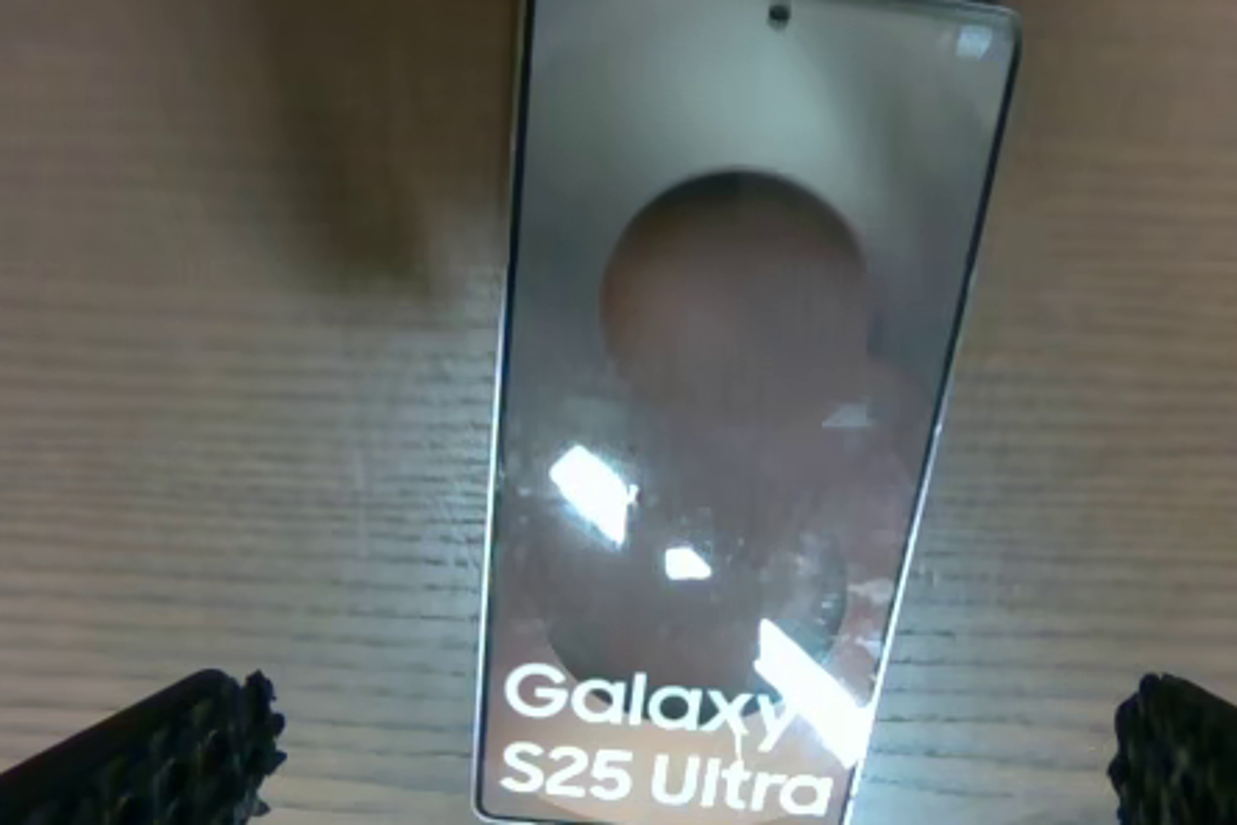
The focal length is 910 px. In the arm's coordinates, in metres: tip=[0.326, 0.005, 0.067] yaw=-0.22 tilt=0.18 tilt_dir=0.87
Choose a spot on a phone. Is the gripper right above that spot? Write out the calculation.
Phone: pixel (759, 110)
Going straight down, the gripper lands at: (659, 485)
Gap right in the image ≈ 0.015 m
Gap up in the image ≈ 0.064 m
Image right, in the arm's axes = (cos(yaw), sin(yaw)) = (cos(-0.22), sin(-0.22)) = (0.976, -0.218)
Image up, in the arm's axes = (-sin(yaw), cos(yaw)) = (0.218, 0.976)
Move = gap right × image right + gap up × image up = 0.015 × (0.976, -0.218) + 0.064 × (0.218, 0.976) = (0.029, 0.059) m
Goal = tip + move = (0.326, 0.005) + (0.029, 0.059) = (0.355, 0.064) m
Length of the move = √(0.029² + 0.059²) = 0.066 m
Lined up (within 0.02 m)? 0.066 ≥ 0.02, so no
